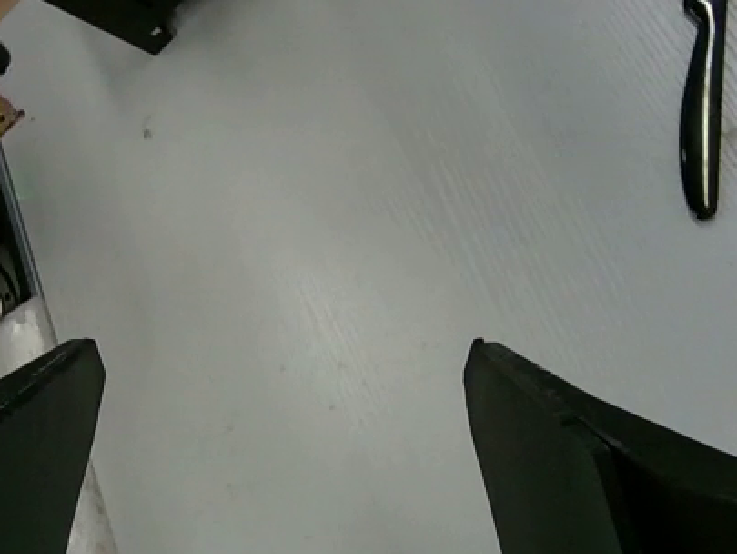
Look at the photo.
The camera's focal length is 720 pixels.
Compute the depth of the spot at pixel (694, 476) in camera coordinates.
Approx. 3 inches
Could you check if the spot at pixel (219, 159) is closer to the camera than 30 inches? Return a boolean.
True
Could you work out the distance between the spot at pixel (706, 503) and the spot at pixel (219, 159)?
Approx. 17 inches
